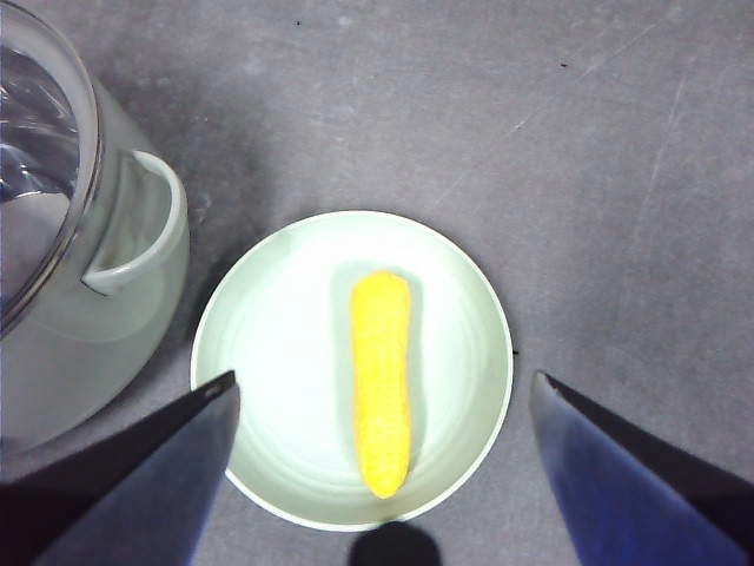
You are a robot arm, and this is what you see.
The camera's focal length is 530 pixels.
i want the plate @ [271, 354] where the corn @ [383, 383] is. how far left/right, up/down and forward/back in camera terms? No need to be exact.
8 cm right, 1 cm down, 4 cm back
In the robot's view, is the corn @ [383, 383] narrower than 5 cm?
yes
